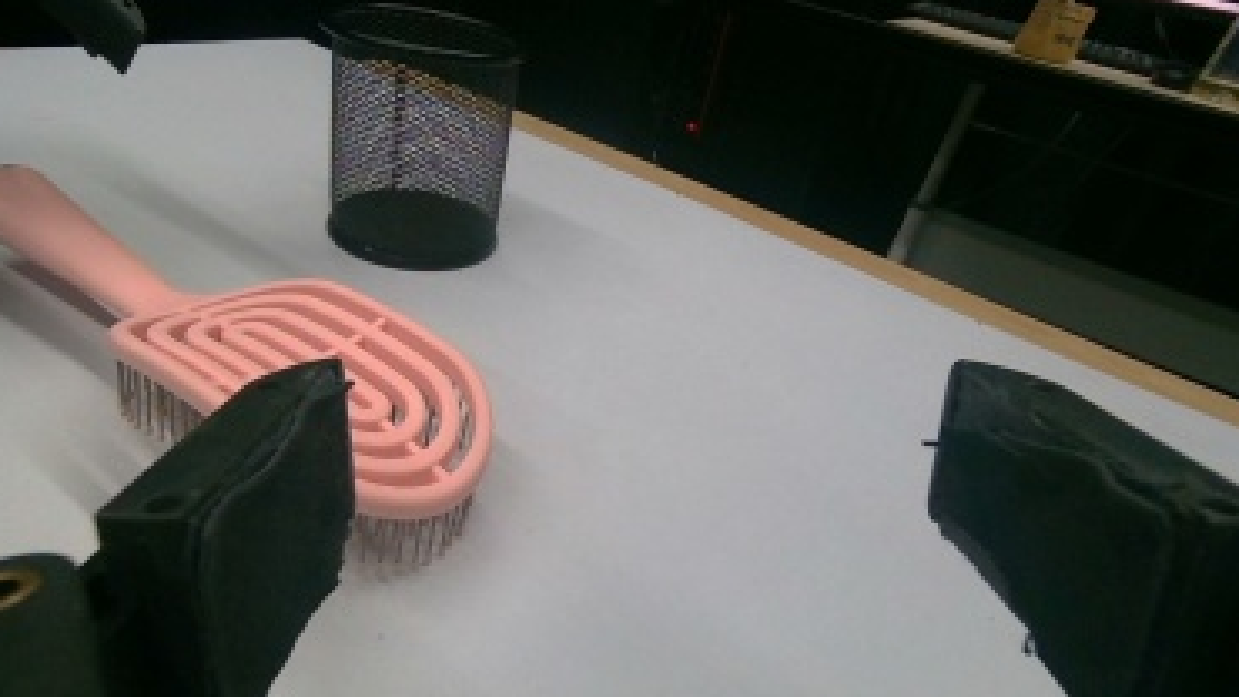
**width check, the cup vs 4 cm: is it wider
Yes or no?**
Yes.

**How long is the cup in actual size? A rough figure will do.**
13 cm.

